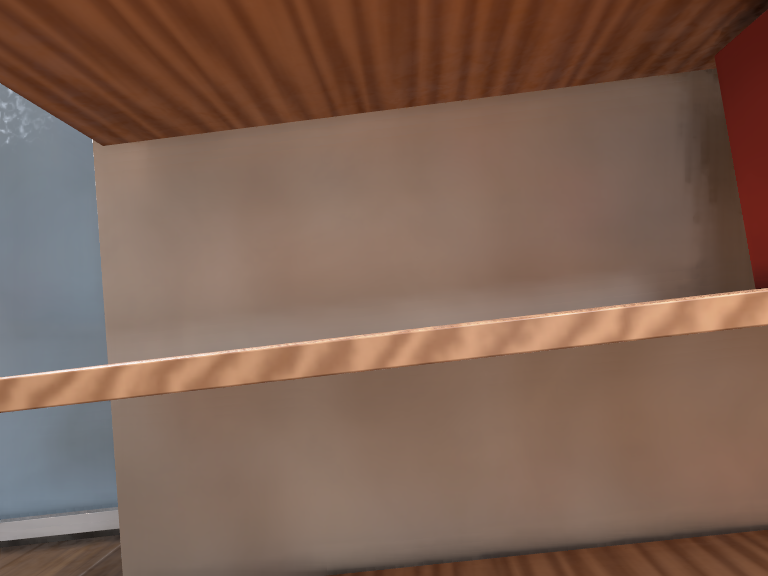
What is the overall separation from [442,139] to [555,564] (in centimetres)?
80.6

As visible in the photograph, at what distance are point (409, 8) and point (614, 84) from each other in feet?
1.798

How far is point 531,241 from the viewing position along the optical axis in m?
0.994

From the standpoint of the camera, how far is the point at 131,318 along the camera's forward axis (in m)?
1.009

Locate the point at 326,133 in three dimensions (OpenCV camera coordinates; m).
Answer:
(-0.116, -0.312, 1.025)

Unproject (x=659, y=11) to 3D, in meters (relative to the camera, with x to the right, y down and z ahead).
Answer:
(0.404, -0.406, 0.745)

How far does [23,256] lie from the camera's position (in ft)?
4.880

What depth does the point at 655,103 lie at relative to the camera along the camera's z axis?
3.304 feet

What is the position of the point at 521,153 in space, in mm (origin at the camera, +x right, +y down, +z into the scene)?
(273, -267, 1008)

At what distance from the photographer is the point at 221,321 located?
1.003 metres

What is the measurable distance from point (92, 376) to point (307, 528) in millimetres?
652

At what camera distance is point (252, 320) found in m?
1.001

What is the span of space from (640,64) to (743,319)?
2.146 feet

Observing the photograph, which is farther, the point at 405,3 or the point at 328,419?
the point at 328,419

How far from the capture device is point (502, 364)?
977 mm

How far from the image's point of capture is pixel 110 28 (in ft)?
2.102

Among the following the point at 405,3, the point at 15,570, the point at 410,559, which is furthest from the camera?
the point at 15,570

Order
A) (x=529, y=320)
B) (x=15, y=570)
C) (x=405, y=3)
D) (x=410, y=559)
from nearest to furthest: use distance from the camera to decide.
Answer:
(x=529, y=320) < (x=405, y=3) < (x=410, y=559) < (x=15, y=570)

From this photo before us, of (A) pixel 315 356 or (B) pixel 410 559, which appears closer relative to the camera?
(A) pixel 315 356

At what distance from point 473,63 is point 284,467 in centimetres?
80.2

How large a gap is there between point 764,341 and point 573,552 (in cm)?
53.6

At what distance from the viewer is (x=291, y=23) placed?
673mm
